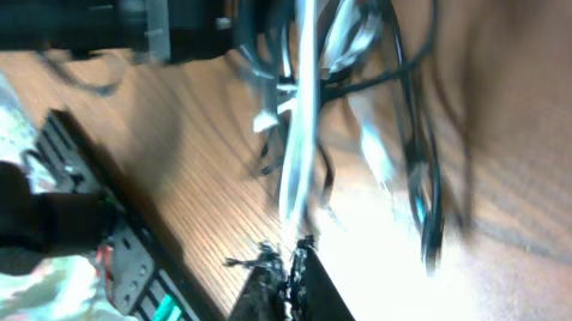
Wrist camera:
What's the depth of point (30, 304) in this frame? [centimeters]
Roughly 119.3 cm.

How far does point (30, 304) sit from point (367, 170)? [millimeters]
Roughly 1318 mm.

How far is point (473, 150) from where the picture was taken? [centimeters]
Roughly 24.7 cm.

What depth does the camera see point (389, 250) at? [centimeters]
Roughly 27.0 cm.

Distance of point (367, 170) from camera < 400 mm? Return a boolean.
True

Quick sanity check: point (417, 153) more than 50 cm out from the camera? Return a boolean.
False

